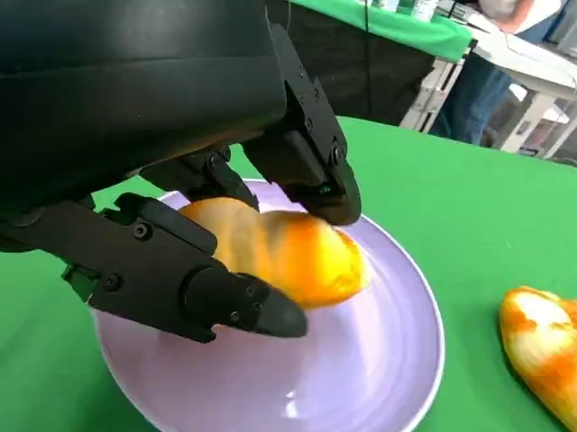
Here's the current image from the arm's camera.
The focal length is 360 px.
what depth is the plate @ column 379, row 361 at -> Roughly 0.206 m.
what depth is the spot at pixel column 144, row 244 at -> Roughly 0.086 m.
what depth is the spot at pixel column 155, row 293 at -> Roughly 0.088 m.
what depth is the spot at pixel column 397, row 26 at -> Roughly 0.811 m.
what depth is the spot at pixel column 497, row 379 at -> Roughly 0.221 m.
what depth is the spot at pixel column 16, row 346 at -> Roughly 0.170 m.
